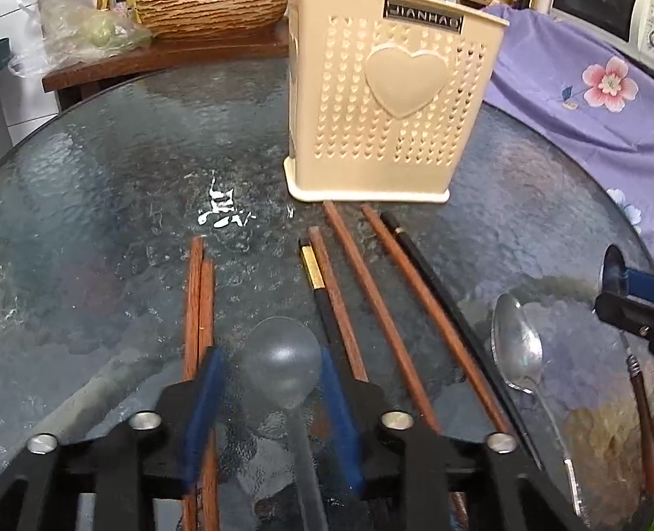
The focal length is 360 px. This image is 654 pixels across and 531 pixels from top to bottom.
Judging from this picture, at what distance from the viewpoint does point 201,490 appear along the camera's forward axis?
0.378 ft

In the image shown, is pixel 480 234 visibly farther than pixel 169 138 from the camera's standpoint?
No

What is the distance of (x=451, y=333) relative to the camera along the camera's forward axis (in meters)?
0.186

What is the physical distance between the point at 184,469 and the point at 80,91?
873mm

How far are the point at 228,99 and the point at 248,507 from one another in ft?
1.368

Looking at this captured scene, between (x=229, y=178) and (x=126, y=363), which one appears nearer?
(x=126, y=363)

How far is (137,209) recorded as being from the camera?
230 millimetres

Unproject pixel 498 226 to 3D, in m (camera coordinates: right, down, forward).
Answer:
(0.145, -0.031, 0.273)

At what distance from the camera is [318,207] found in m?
0.254

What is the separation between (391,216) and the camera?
249mm

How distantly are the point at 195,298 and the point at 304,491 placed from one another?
0.112 meters

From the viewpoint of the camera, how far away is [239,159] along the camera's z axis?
28.9 cm

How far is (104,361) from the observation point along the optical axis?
148mm

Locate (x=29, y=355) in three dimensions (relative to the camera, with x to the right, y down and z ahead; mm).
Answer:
(-159, 51, 138)

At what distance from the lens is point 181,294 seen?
7.29 inches

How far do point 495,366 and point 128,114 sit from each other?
0.438 meters

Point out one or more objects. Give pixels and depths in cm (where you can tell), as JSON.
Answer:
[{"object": "clear plastic spoon", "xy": [283, 366]}, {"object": "cream holder", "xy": [390, 100], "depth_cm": 20.5}]

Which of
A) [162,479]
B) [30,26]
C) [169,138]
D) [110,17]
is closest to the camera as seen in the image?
[162,479]
